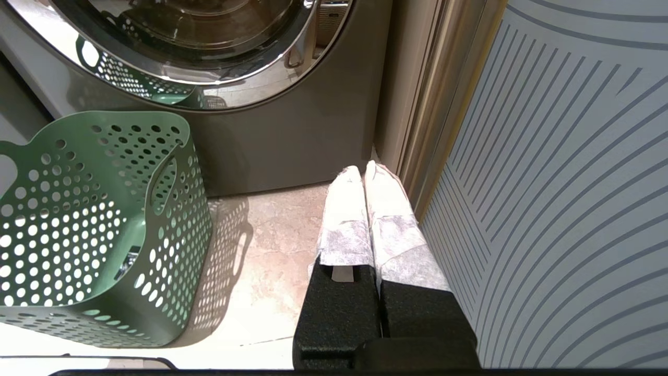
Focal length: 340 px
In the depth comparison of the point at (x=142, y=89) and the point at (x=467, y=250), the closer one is the point at (x=467, y=250).
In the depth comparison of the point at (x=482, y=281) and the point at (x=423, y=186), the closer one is the point at (x=482, y=281).
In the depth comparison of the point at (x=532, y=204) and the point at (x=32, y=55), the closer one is the point at (x=532, y=204).
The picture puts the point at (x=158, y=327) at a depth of 57.7 cm.
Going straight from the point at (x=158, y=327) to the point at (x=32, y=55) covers 50.6 cm.
